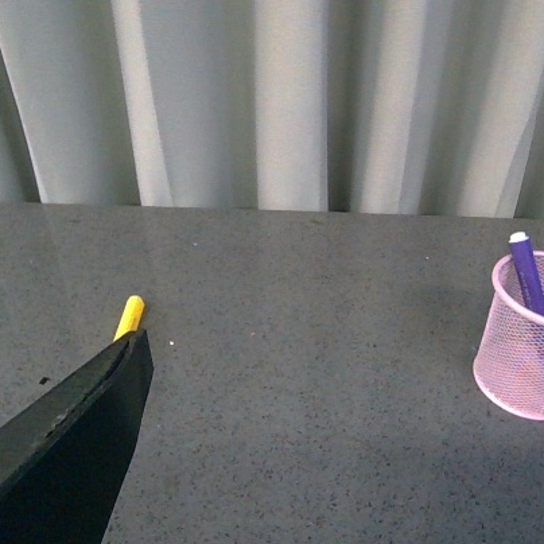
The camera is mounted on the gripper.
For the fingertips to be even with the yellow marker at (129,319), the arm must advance 289 millimetres.
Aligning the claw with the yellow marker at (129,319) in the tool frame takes 166 millimetres left and 222 millimetres down.
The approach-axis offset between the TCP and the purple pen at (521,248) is 256 millimetres.
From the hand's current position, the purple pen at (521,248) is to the right.
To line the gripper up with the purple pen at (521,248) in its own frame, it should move 142 millimetres right and 131 millimetres down.
